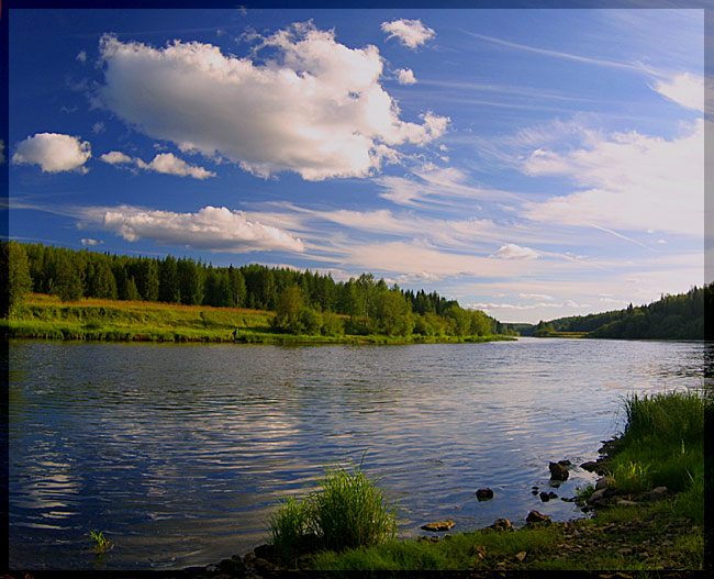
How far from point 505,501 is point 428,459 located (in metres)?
4.20

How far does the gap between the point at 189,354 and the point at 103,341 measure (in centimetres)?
2245

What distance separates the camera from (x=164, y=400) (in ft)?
90.6

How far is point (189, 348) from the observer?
71438 mm

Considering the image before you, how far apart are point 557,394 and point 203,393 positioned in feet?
76.9

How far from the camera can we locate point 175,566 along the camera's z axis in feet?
29.3

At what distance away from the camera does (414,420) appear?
78.9 ft

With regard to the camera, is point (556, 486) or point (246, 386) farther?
point (246, 386)

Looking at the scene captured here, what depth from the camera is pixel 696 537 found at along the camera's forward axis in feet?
27.1

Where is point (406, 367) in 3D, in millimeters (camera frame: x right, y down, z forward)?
(5569, 8690, 56688)

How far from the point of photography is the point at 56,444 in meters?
17.4

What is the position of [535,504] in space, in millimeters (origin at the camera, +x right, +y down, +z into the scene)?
(4432, 5346, 12633)

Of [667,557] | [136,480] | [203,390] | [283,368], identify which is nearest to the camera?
[667,557]

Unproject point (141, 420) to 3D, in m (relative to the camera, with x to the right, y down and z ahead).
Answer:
(-9.39, 5.68, 22.12)

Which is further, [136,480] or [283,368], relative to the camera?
[283,368]

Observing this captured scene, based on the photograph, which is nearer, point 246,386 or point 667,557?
point 667,557

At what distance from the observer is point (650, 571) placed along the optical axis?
725 centimetres

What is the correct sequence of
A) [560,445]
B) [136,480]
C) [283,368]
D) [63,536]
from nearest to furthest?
[63,536]
[136,480]
[560,445]
[283,368]

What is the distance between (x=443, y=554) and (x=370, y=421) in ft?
51.0

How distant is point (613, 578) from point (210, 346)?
7741cm

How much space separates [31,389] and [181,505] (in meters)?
21.5

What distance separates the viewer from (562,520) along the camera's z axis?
11.4 metres

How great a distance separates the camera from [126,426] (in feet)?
67.9
